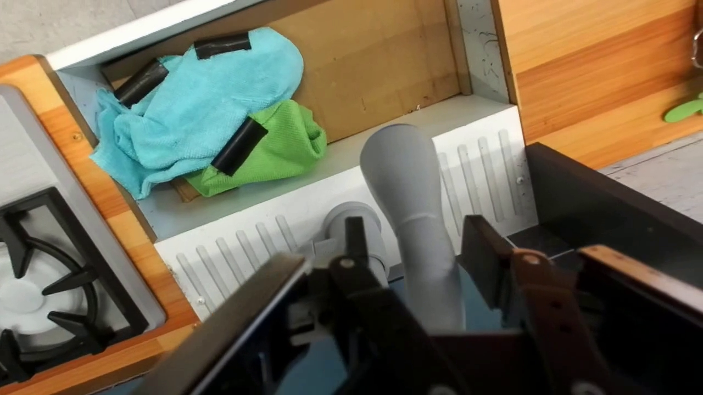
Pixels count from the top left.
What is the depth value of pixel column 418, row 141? 17.1 cm
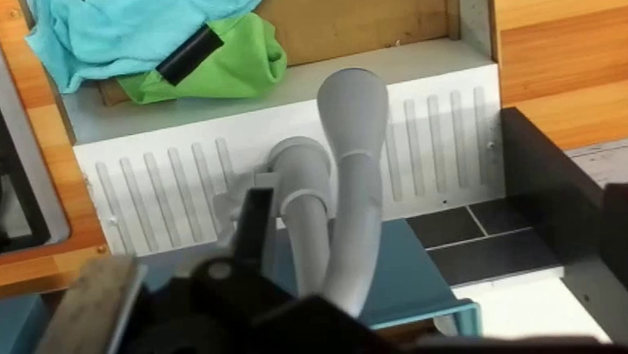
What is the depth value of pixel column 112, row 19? 44.9 cm
